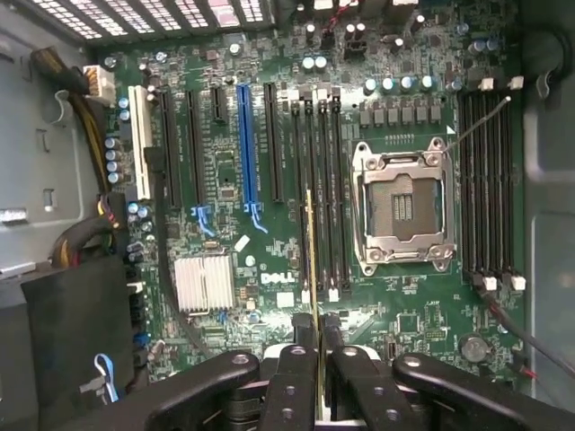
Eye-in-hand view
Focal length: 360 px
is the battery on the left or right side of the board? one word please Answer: right
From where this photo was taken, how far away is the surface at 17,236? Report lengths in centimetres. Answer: about 20.3 cm
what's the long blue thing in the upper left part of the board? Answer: it's a blue expansion card slot.
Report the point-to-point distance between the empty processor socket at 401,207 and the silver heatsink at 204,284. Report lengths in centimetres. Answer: about 16.5 cm
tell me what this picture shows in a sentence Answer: a black robot gripper is reaching over a green dell motherboard inside an open computer case, with memory slots, expansion slots and a metal-framed cpu socket in view.
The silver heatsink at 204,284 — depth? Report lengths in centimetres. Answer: about 28.2 cm
